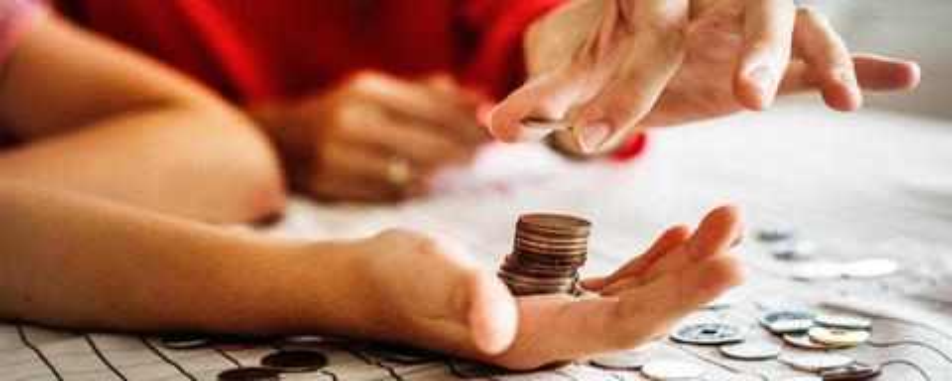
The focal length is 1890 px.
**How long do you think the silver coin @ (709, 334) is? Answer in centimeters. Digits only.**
2.5

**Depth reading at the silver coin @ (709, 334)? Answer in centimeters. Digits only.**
62.7

